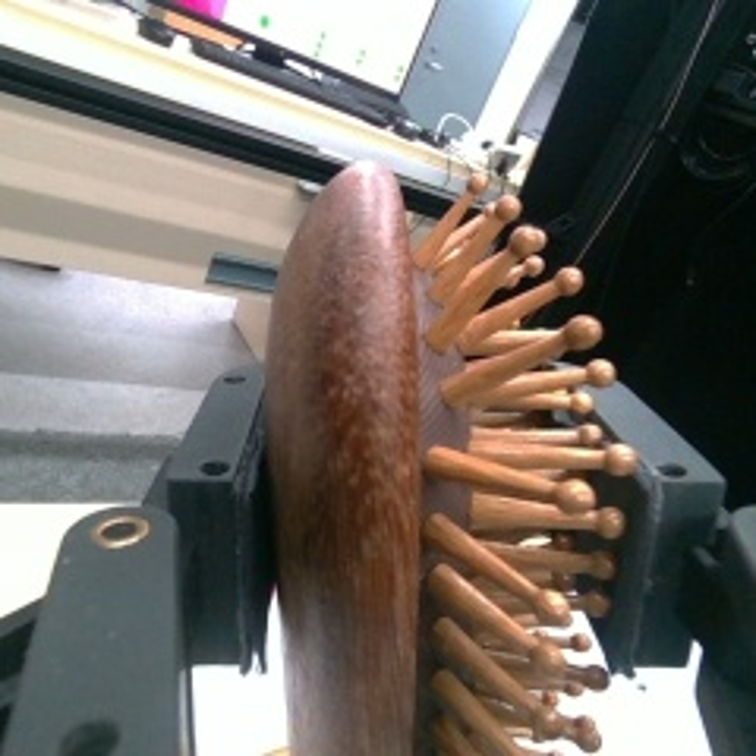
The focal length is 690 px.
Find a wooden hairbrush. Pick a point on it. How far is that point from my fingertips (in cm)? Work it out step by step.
Where the fingertips would meet: at (399, 423), depth ≈ 11.4 cm
Wooden hairbrush: at (439, 515), depth ≈ 8.7 cm
Forward = object depth - fingertip depth = 8.7 - 11.4 = -2.7 cm
Right of the fingertips ≈ 0.3 cm
Down from the fingertips ≈ 1.0 cm
Total distance = √(forward² + right² + down²) = √((-2.7)² + 0.3² + 1.0²) = 2.9 cm
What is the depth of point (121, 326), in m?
1.802
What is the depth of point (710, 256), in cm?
126.7
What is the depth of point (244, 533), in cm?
8.2
